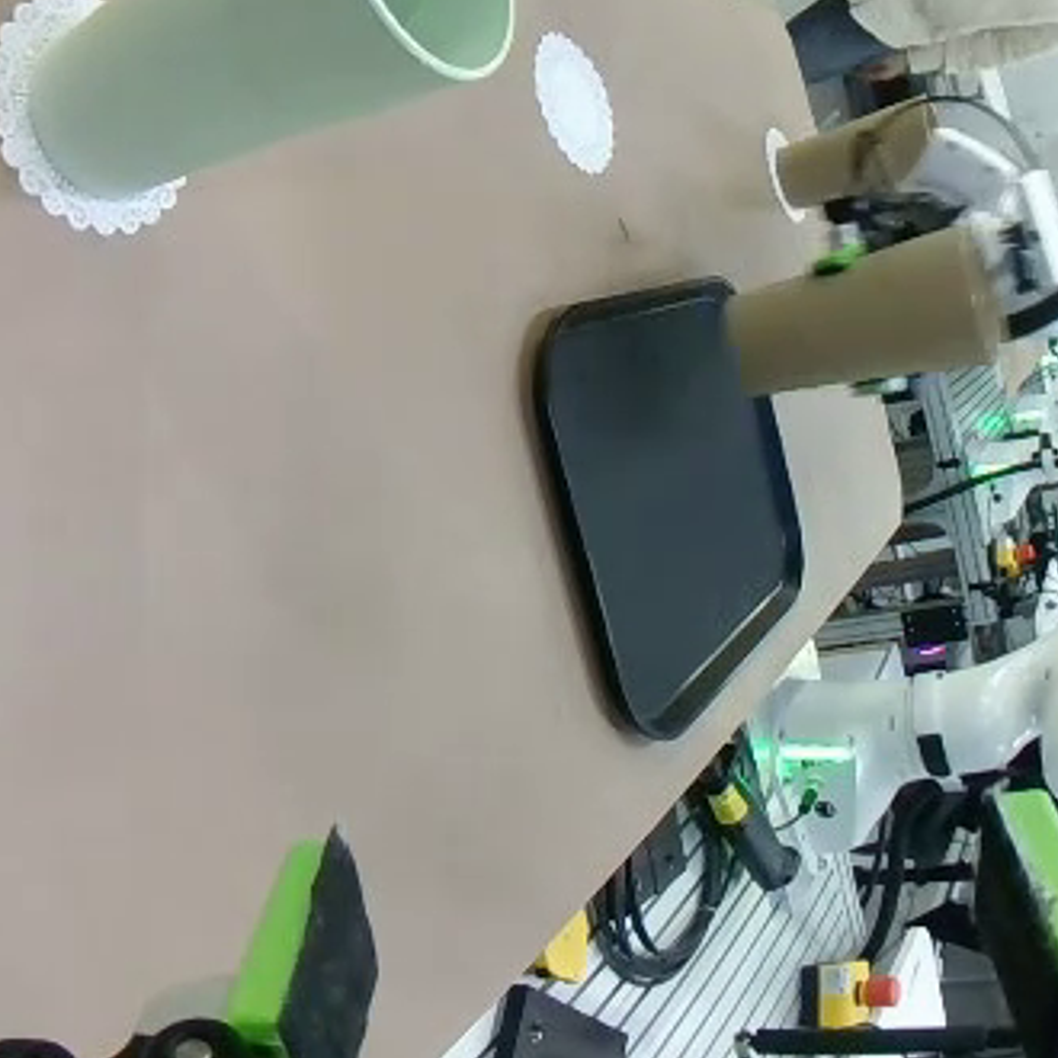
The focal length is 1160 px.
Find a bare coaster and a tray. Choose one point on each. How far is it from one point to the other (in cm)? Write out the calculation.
Bare coaster: at (578, 100), depth ≈ 74.8 cm
Tray: at (671, 498), depth ≈ 75.3 cm
Offset in the image plane ≈ 26.8 cm
Depth offset = 75.3 - 74.8 = 0.5 cm
Distance = √(offset in the image plane² + depth offset²) = √(26.8² + 0.5²) = 26.8 cm
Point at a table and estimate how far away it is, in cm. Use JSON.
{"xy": [94, 524], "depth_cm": 36.1}
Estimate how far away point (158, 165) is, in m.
0.36
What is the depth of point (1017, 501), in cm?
289.9
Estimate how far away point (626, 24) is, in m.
0.85
